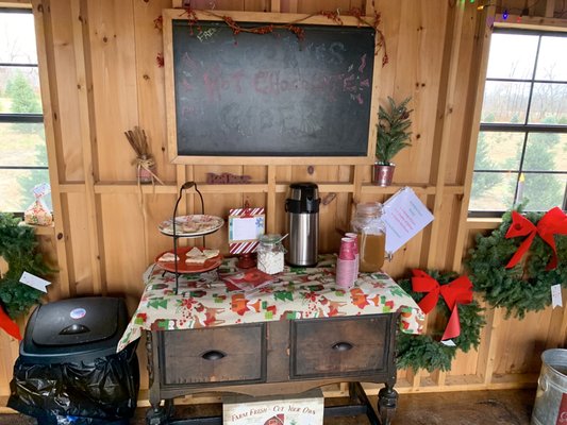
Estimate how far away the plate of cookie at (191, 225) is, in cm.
189.6
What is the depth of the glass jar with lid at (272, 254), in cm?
192.2
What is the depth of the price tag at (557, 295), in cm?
229.5
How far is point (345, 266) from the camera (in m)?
1.824
